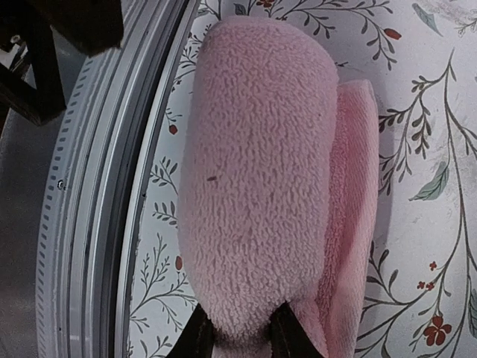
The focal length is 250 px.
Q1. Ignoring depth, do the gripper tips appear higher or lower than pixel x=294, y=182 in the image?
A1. lower

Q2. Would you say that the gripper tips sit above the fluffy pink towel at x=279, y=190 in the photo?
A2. no

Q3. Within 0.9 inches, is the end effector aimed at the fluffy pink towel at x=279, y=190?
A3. no

